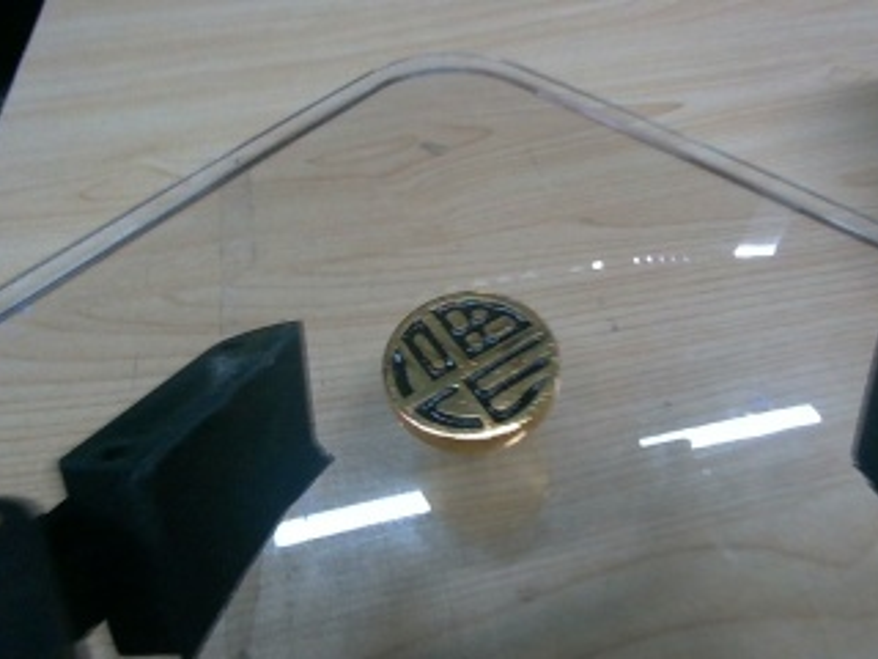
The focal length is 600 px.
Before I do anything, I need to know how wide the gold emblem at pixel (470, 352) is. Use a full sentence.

The physical width of the gold emblem at pixel (470, 352) comes out to 1.2 in.

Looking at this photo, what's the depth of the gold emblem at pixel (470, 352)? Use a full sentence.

The camera depth at the gold emblem at pixel (470, 352) is 4.4 in.

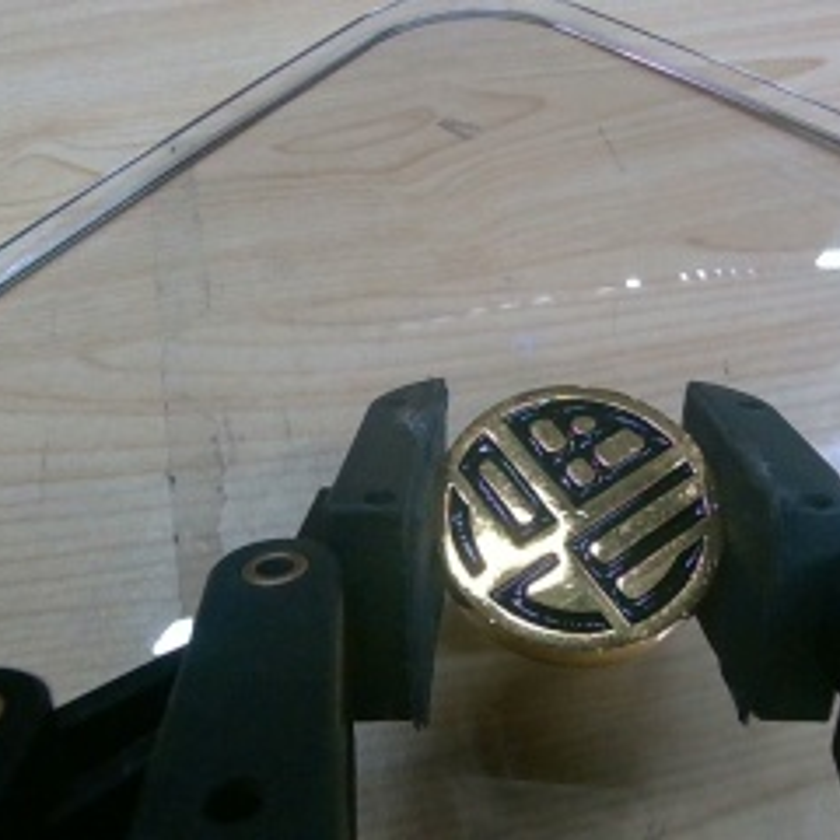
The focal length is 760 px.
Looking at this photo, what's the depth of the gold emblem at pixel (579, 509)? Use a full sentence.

The camera depth at the gold emblem at pixel (579, 509) is 2.9 in.

